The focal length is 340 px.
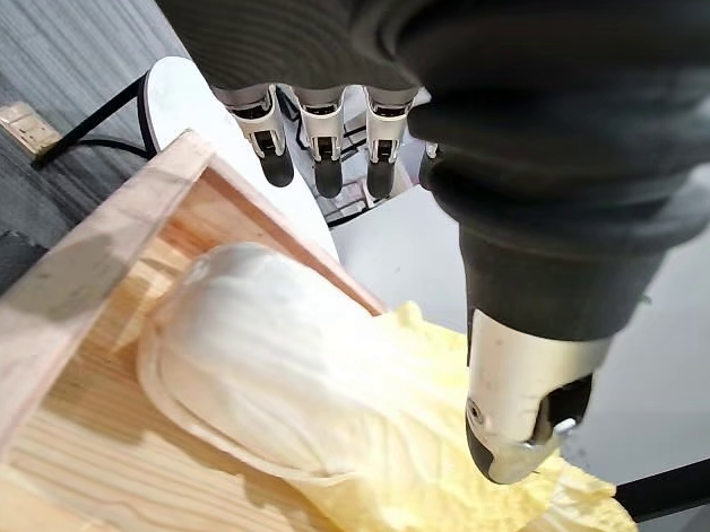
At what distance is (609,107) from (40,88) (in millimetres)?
1198

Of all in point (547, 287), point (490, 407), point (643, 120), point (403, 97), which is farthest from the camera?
point (403, 97)

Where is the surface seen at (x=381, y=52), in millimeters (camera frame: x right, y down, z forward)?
(5, -39, 63)

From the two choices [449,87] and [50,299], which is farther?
[50,299]

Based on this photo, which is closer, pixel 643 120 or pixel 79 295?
pixel 643 120

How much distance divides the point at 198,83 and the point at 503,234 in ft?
2.344

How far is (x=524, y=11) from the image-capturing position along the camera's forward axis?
0.042m

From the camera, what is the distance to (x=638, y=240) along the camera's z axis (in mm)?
52

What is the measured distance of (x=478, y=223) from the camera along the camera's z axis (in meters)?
0.062

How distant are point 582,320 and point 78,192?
41.26 inches

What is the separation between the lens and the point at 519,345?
0.075 m

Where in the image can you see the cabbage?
[265, 366]

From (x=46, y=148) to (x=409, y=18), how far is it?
3.448 ft

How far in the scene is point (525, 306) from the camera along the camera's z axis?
0.226 feet

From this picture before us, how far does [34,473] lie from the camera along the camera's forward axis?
102 millimetres

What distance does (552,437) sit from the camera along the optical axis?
0.276 feet

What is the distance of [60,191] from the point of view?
2.616ft

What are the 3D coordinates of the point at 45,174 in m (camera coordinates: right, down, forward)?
(-0.686, -0.203, 0.781)
